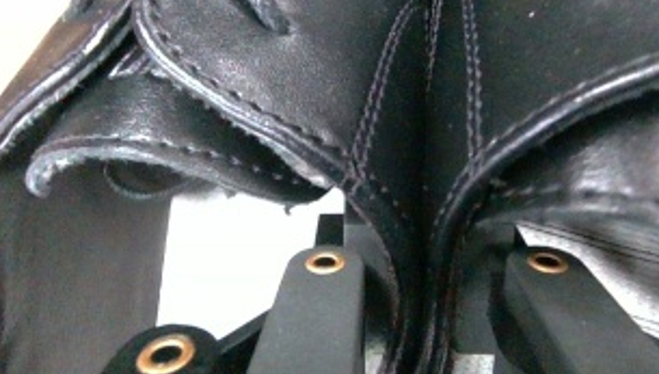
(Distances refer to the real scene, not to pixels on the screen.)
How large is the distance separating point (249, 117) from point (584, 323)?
0.057 meters

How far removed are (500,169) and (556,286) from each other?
0.064ft

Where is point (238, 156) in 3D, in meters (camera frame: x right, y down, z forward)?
(-0.015, -0.005, 0.078)

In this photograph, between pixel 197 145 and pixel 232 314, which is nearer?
pixel 197 145

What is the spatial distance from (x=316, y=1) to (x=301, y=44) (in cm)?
1.3

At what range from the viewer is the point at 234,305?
0.191 m

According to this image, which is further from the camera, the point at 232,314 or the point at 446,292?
the point at 232,314

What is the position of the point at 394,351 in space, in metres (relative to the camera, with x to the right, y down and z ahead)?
(0.012, 0.030, 0.085)

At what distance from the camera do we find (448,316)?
8.4cm

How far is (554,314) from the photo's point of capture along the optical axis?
6.1 centimetres

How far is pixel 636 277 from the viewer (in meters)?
0.116

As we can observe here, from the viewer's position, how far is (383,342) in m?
0.086

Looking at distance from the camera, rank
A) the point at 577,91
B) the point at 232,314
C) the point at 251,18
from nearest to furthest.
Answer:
the point at 577,91 < the point at 251,18 < the point at 232,314

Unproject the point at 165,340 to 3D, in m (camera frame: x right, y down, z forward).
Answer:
(-0.022, 0.020, 0.065)

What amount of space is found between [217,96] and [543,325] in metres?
0.058

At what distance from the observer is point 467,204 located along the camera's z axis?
0.078m

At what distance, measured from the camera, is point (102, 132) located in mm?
73

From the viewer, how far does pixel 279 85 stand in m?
0.082

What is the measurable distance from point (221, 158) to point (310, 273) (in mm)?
23

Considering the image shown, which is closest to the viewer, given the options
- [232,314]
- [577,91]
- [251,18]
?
[577,91]

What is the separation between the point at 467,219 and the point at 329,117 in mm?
30

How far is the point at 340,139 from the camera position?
0.271 ft

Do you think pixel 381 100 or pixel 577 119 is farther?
pixel 381 100
